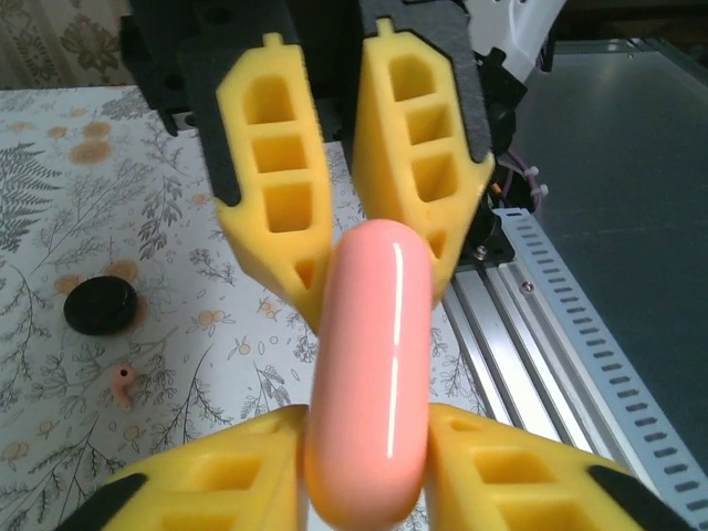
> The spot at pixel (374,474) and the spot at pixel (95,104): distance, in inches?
about 22.9 in
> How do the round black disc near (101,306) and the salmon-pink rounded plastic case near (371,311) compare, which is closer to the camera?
the salmon-pink rounded plastic case
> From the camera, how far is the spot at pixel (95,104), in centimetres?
about 50.3 cm
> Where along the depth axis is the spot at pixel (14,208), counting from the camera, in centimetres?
about 39.3 cm
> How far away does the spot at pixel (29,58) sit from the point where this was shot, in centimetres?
about 54.4 cm
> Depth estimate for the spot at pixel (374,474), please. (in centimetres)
about 6.5 cm
